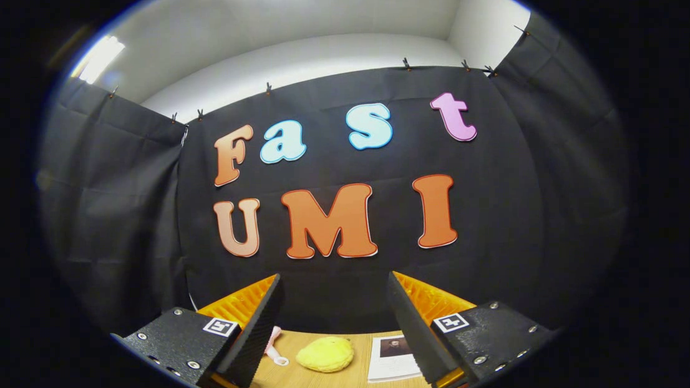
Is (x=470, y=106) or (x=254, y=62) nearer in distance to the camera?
(x=470, y=106)

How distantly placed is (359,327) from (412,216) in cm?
60.6

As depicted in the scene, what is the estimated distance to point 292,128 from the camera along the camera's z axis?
0.971 meters

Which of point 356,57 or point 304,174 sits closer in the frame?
point 304,174

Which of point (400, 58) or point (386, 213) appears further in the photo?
point (400, 58)

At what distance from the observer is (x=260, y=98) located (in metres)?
1.079

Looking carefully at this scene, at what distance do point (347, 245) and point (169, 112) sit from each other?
7.201ft

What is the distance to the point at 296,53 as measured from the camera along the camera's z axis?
1294mm

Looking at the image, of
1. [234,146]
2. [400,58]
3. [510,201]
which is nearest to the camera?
[510,201]

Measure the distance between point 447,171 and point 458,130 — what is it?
253mm

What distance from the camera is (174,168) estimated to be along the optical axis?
102.9 centimetres

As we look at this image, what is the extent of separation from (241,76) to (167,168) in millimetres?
1038

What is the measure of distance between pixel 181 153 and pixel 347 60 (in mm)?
1475

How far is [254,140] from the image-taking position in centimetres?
100.4

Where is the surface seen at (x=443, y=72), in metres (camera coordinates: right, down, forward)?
(0.590, -0.813, 0.893)

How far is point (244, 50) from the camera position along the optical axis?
53.34 inches

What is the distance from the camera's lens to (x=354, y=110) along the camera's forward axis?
0.932 meters

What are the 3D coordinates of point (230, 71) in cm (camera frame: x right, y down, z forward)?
(-102.8, -128.8, 132.4)

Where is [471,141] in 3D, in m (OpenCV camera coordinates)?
(0.594, -0.273, 0.793)

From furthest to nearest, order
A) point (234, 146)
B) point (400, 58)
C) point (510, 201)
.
point (400, 58) → point (234, 146) → point (510, 201)

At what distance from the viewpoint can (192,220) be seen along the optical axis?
954 millimetres

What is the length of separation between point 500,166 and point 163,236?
5.983 ft

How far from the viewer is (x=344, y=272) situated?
785 millimetres
